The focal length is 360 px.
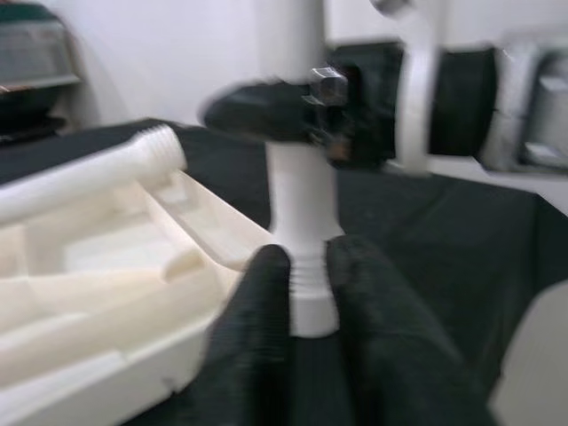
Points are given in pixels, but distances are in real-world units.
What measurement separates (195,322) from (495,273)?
231mm

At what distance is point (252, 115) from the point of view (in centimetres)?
16.6

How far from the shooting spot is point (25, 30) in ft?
2.793

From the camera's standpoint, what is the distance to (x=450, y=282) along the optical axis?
274mm

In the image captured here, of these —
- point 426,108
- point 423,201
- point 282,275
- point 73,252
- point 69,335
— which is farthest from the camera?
point 423,201

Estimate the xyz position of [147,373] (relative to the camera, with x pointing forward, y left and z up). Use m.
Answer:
(0.173, 0.067, -0.077)

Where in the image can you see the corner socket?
(306, 303)

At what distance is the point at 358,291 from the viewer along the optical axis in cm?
7.2

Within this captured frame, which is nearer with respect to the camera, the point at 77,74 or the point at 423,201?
the point at 423,201

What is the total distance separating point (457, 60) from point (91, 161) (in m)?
0.348

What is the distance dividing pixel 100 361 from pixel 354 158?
0.508 ft

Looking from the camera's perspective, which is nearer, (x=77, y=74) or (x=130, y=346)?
(x=130, y=346)

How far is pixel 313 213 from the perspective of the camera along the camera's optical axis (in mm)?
196

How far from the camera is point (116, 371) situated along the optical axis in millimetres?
165

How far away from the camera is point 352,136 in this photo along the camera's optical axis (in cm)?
16.1

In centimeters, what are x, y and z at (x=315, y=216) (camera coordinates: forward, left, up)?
(19.7, -1.5, -0.2)

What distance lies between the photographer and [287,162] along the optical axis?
182 millimetres

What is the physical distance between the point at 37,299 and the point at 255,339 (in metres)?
0.221
